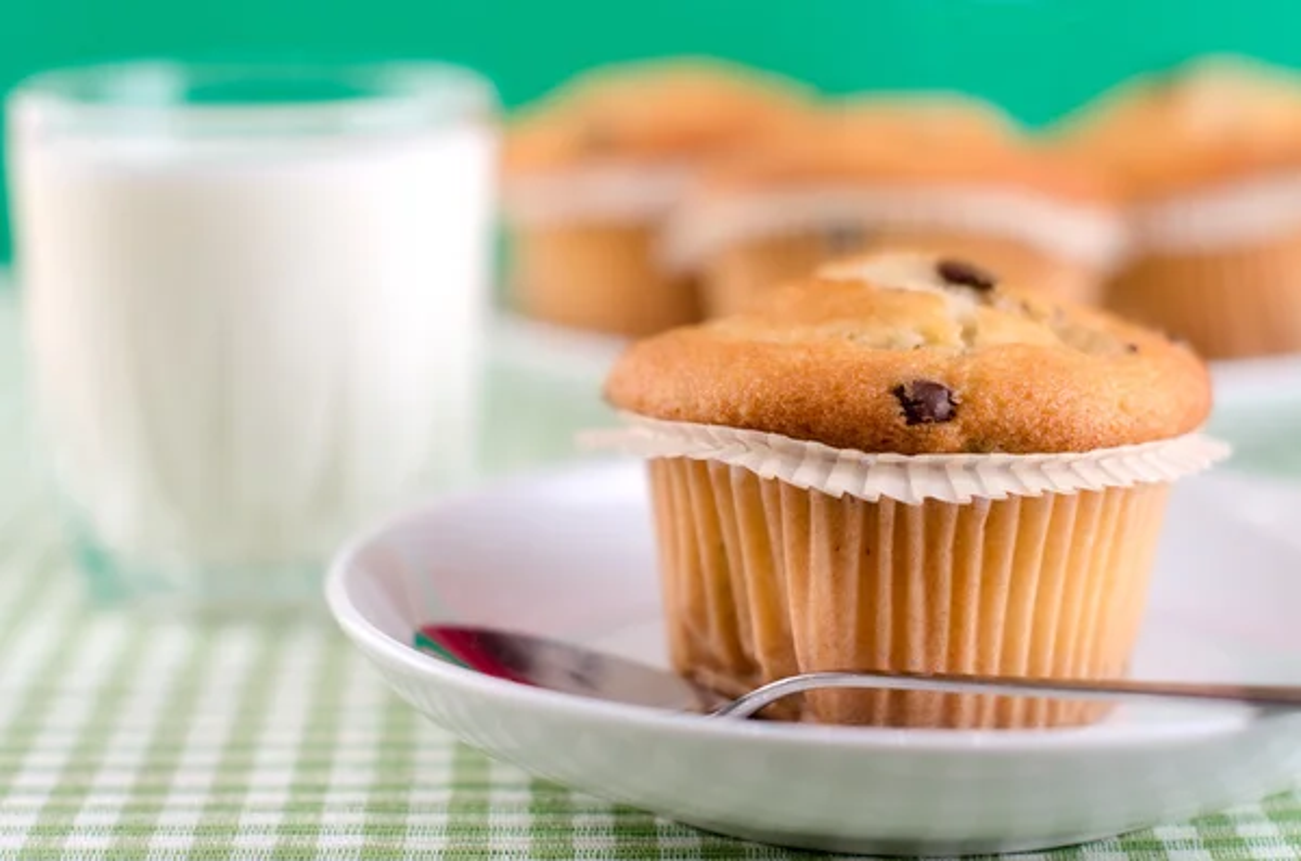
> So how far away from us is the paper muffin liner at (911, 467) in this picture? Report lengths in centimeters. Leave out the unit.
30.8
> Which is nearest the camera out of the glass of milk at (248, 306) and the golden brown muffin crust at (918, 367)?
golden brown muffin crust
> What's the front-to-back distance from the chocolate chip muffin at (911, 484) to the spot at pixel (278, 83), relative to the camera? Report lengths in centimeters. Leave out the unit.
14.0
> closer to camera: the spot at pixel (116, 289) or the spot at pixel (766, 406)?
spot at pixel (766, 406)
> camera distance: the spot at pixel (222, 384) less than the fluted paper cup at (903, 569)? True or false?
false
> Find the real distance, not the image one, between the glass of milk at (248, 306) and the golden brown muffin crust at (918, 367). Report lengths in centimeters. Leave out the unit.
13.1
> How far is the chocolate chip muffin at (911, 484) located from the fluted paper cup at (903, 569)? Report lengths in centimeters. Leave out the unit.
1.7
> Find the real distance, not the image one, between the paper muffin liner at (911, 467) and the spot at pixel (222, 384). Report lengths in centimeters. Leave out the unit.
13.9
